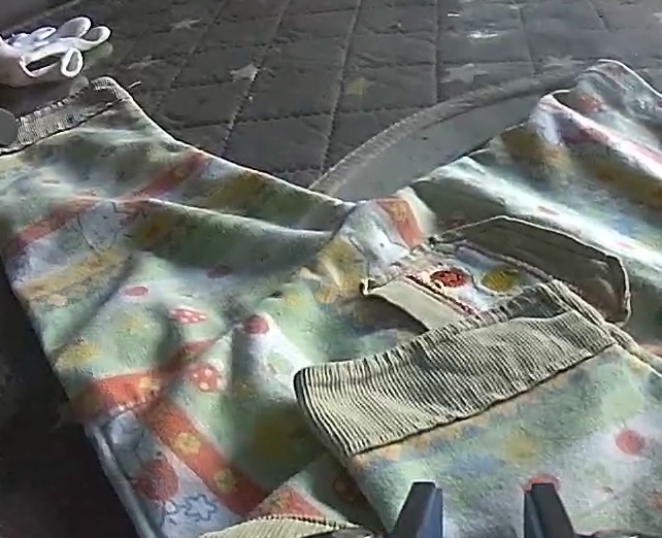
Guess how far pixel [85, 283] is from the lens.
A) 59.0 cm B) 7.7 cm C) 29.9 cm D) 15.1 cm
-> C) 29.9 cm
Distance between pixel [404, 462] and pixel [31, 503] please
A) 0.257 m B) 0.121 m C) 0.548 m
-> B) 0.121 m
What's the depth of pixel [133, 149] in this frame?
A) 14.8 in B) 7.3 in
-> A) 14.8 in
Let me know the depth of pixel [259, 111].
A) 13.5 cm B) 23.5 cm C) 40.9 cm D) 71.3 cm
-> C) 40.9 cm
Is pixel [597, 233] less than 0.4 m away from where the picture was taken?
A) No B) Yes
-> B) Yes
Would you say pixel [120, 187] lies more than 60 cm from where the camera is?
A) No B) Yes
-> A) No
